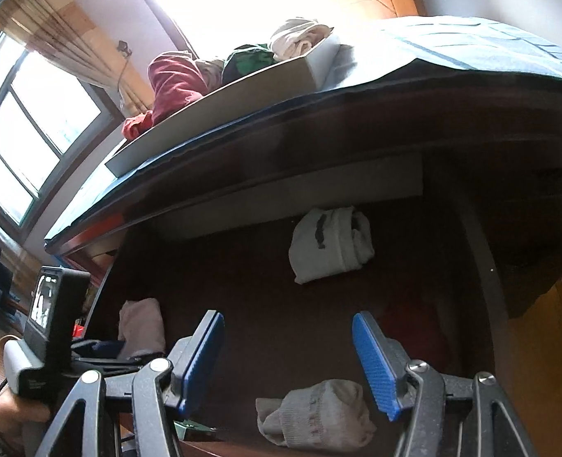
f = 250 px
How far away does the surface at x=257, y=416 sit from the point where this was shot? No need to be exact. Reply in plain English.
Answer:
From the lens, the surface at x=257, y=416 is about 17 cm away.
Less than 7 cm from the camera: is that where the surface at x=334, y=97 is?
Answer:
No
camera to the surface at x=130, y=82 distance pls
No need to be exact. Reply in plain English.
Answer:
In camera coordinates, the surface at x=130, y=82 has a depth of 104 cm.
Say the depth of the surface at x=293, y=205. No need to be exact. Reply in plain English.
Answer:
The z-distance from the camera to the surface at x=293, y=205 is 30 cm.
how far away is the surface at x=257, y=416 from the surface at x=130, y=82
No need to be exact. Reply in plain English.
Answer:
The distance of the surface at x=130, y=82 from the surface at x=257, y=416 is about 153 cm.
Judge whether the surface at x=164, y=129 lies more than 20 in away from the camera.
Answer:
No
